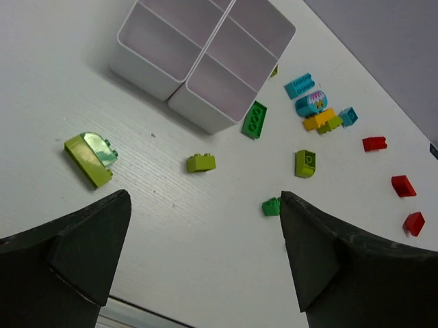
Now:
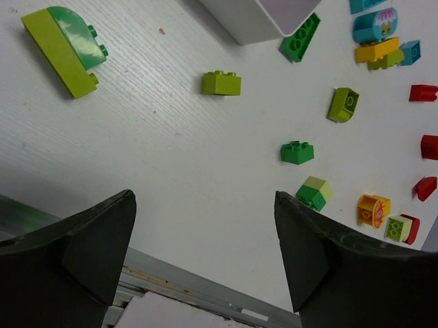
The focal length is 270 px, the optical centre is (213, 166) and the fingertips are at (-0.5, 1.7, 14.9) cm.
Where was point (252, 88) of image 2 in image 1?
[227, 163]
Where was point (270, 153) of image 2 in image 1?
[254, 211]
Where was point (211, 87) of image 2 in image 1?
[193, 166]
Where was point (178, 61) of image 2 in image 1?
[167, 152]
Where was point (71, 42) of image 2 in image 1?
[94, 151]
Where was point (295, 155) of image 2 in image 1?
[274, 209]
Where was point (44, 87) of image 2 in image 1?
[76, 184]
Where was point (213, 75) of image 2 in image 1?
[193, 158]
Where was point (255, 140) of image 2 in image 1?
[238, 202]
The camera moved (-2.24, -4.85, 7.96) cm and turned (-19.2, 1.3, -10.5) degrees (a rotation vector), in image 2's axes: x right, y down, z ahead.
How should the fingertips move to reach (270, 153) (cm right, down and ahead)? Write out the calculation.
In image 1: (254, 211)
Lens distortion: small
With the camera's turn undone = (254, 211) rotated by (19.2, -1.3, 10.5) degrees = (247, 126)
Shift in y = 126 - 153 = -27 px
Pixels from centre = 126 - 166 = -40 px
Depth = (focal length * move down - pixels from centre * move ahead) / shift = (270 * (-4.85) - (-40) * 7.96) / (-27) = (-1309.5 - (-318.4)) / (-27) = -991.1 / (-27) = 36.7 cm
Right of the camera = (x - centre x) * depth / focal length = (270 - 213) * 36.7 / 270 = 7.7 cm
Down from the camera = (y - centre y) * depth / focal length = (153 - 166) * 36.7 / 270 = -1.8 cm
From the fingertips = (right, down, depth) - fingertips = (7.7, -1.8, 36.7) - (-0.5, 1.7, 14.9) = (8.2, -3.5, 21.8) cm
Between the fingers? no
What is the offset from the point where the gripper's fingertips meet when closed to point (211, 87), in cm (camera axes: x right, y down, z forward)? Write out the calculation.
In image 1: (193, 166)
Lens distortion: small
With the camera's turn undone = (193, 166) rotated by (19.2, -1.3, 10.5) degrees = (194, 68)
Shift in y = 68 - 87 = -19 px
Pixels from centre = 68 - 166 = -98 px
Depth = (focal length * move down - pixels from centre * move ahead) / shift = (270 * (-4.85) - (-98) * 7.96) / (-19) = (-1309.5 - (-780.08)) / (-19) = -529.42 / (-19) = 27.9 cm
Right of the camera ≈ -0.3 cm
Down from the camera ≈ -8.3 cm
From the fingertips = (right, down, depth) - fingertips = (-0.3, -8.3, 27.9) - (-0.5, 1.7, 14.9) = (0.2, -10.0, 13.0) cm
Between the fingers? no
